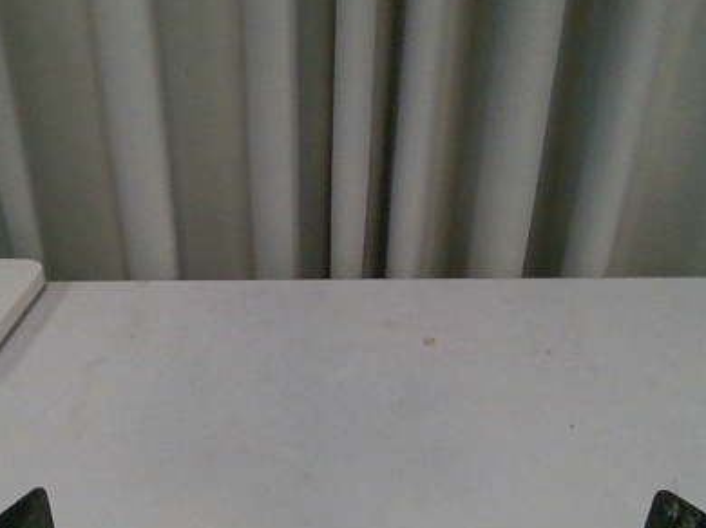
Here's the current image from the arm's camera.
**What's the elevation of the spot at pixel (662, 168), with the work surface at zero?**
7.7 cm

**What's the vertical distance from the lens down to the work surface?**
25.4 cm

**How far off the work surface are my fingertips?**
18.3 cm

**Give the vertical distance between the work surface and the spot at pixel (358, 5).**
20.1 cm

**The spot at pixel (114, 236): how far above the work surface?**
1.5 cm

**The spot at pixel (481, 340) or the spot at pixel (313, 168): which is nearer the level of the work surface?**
the spot at pixel (481, 340)

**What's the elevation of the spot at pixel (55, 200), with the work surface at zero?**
5.1 cm

